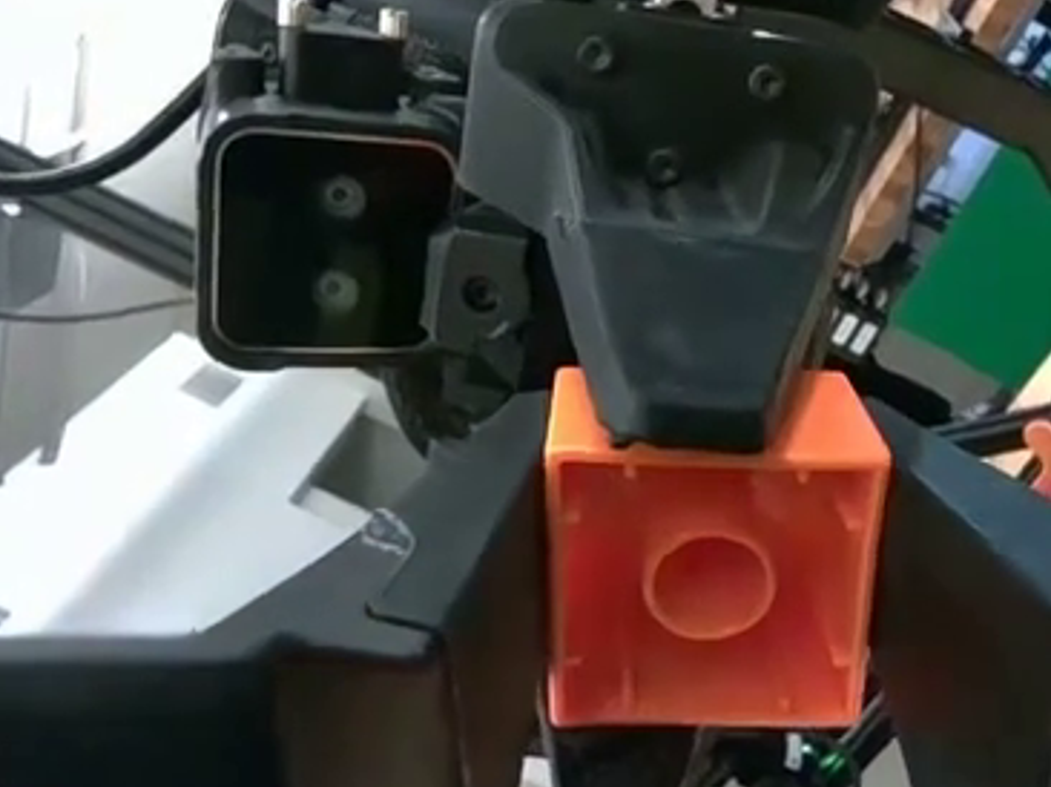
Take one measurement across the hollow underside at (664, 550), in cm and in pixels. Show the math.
True span ~ 3.1 cm
Opposite edges: (549, 550), (877, 550)
Span in the image = 877 - 549 = 328 px
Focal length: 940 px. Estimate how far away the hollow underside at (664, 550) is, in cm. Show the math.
Depth = focal length * true span / span in the image = 940 * 3.1 / 328 = 8.9 cm
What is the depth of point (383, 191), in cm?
17.2
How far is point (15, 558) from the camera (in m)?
3.755
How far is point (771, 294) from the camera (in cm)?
10.1
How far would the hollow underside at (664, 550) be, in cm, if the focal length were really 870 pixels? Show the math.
Depth = focal length * true span / span in the image = 870 * 3.1 / 328 = 8.2 cm
